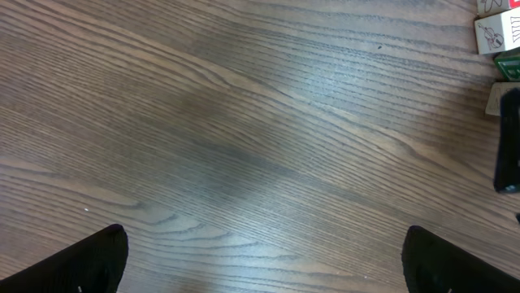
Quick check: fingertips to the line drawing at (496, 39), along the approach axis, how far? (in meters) 0.167 meters
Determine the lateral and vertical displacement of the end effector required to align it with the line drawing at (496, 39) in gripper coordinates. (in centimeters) right by 19.8 centimeters; up by 5.7 centimeters
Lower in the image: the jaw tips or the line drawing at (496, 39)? the jaw tips
